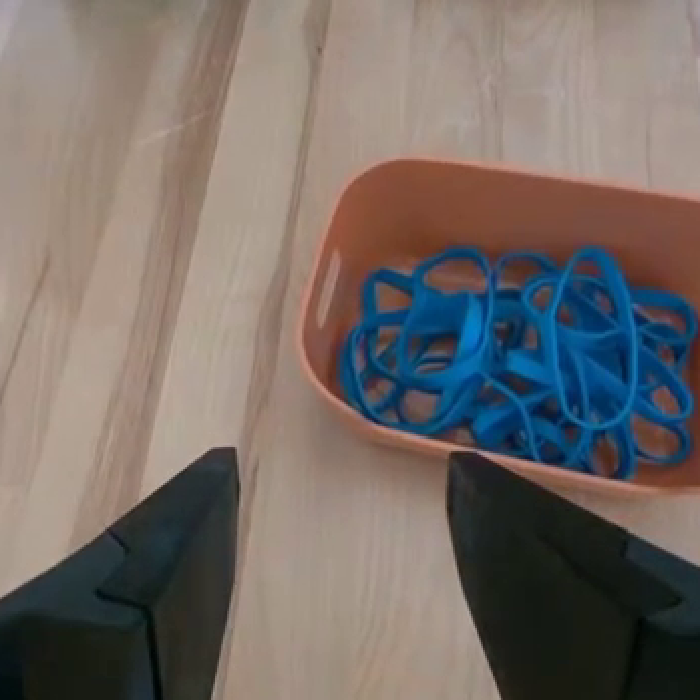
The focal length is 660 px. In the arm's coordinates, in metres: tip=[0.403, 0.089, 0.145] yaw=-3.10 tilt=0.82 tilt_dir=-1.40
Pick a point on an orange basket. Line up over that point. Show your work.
Orange basket: at (419, 208)
Going straight down, the gripper lands at: (369, 590)
Error right in the image ≈ 0.028 m
Error up in the image ≈ 0.139 m
Image right, in the arm's axes = (cos(yaw), sin(yaw)) = (cos(-3.10), sin(-3.10)) = (-0.999, -0.042)
Image up, in the arm's axes = (-sin(yaw), cos(yaw)) = (0.042, -0.999)
Move = error right × image right + error up × image up = 0.028 × (-0.999, -0.042) + 0.139 × (0.042, -0.999) = (-0.022, -0.140) m
Goal = tip + move = (0.403, 0.089) + (-0.022, -0.140) = (0.381, -0.051) m
Distance to move = √((-0.022)² + (-0.140)²) = 0.142 m
Lined up already (within 0.02 m)? 0.142 ≥ 0.02, so no
